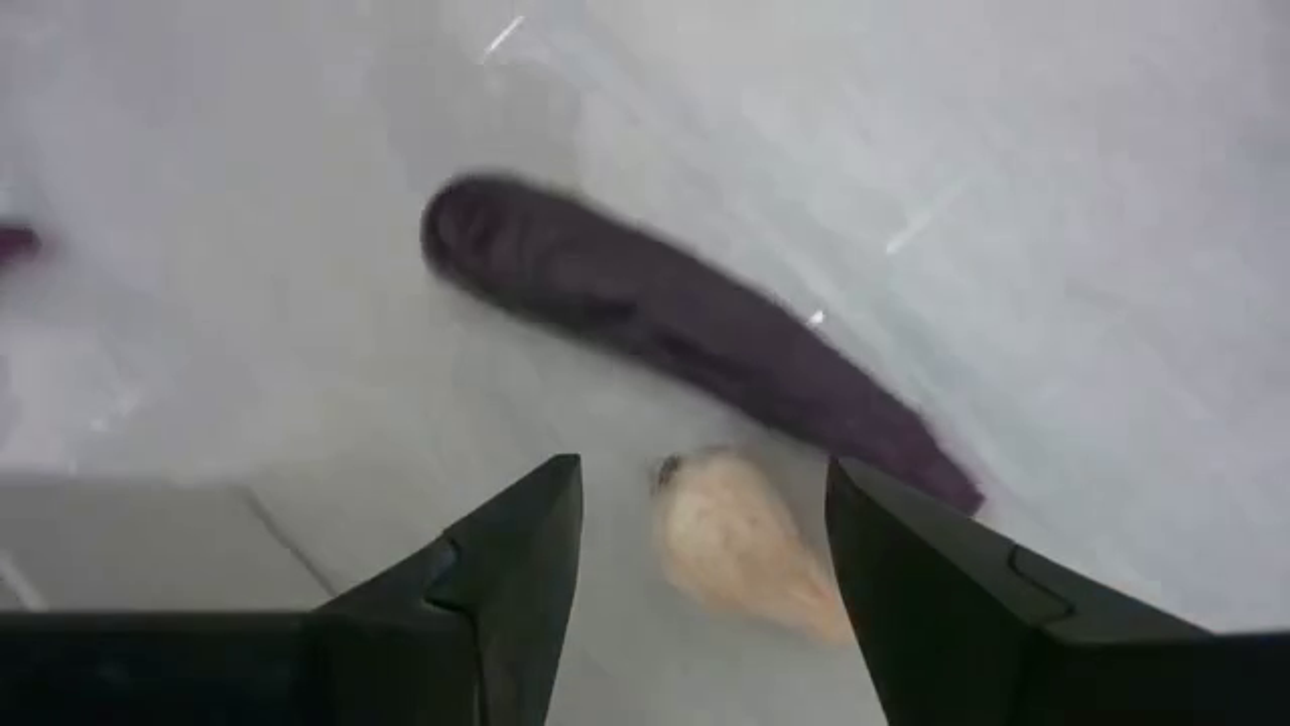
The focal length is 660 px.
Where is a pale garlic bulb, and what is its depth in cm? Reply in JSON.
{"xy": [738, 545], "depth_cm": 15.3}
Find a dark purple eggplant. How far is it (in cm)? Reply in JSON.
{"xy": [686, 333], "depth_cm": 16.4}
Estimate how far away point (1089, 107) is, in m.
0.18
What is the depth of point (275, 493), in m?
0.22
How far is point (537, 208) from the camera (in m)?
0.17
